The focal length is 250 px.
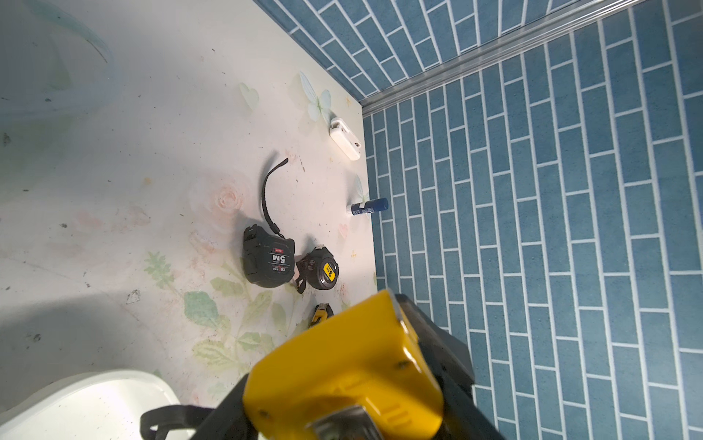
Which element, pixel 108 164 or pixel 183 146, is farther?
pixel 183 146

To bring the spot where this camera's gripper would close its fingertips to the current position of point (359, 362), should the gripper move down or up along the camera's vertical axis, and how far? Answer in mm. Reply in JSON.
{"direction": "up", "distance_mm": 19}

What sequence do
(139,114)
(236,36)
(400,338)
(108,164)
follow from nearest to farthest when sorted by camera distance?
(400,338) → (108,164) → (139,114) → (236,36)

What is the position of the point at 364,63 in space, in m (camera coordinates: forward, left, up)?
(0.587, -0.049, 0.385)

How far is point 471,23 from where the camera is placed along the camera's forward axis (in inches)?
19.87

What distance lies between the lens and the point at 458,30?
1.709ft

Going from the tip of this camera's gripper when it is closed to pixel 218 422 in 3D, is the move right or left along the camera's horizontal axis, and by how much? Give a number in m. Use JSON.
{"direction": "left", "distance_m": 0.034}

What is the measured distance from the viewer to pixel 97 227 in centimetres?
21.1

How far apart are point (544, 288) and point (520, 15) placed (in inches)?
20.69

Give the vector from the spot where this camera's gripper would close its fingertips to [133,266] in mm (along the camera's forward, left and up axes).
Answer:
(134, 196, 24)

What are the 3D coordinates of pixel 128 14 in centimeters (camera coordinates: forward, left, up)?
(24.1, 21.0, 20.4)

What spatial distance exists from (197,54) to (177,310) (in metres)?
0.281

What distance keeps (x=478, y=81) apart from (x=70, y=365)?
2.577 ft

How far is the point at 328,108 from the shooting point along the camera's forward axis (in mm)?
545

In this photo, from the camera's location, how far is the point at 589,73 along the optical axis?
19.17 inches

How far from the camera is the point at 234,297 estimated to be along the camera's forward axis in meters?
0.316

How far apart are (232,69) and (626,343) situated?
2.656 ft

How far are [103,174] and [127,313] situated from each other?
0.388 ft

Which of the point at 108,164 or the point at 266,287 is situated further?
the point at 266,287

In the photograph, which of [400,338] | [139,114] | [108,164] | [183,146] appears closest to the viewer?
[400,338]

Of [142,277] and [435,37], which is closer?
[142,277]

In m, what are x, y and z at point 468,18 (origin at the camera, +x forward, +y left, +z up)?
(0.494, -0.251, 0.407)

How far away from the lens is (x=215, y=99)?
313 millimetres

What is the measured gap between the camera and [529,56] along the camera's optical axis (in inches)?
20.92

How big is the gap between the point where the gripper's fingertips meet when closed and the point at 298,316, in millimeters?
336

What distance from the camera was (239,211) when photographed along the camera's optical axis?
1.086 ft

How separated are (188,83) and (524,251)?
2.188 feet
